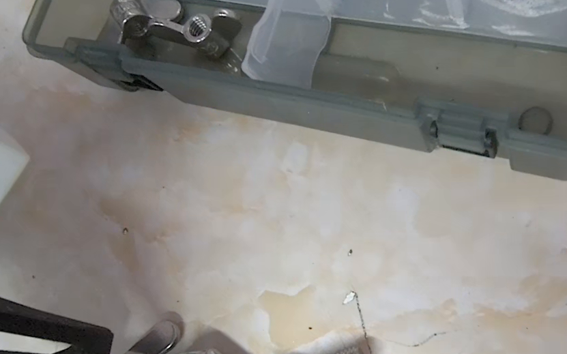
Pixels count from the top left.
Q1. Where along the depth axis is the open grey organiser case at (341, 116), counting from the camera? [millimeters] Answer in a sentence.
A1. In this image, the depth of the open grey organiser case at (341, 116) is roughly 209 millimetres.

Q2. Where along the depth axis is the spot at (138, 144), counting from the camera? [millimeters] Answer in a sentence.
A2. In this image, the depth of the spot at (138, 144) is roughly 314 millimetres.

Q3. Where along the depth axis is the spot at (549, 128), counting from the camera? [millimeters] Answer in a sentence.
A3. In this image, the depth of the spot at (549, 128) is roughly 195 millimetres.

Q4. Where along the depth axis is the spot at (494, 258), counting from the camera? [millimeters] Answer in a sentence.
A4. In this image, the depth of the spot at (494, 258) is roughly 193 millimetres.

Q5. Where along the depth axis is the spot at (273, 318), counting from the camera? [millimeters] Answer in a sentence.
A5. In this image, the depth of the spot at (273, 318) is roughly 239 millimetres.

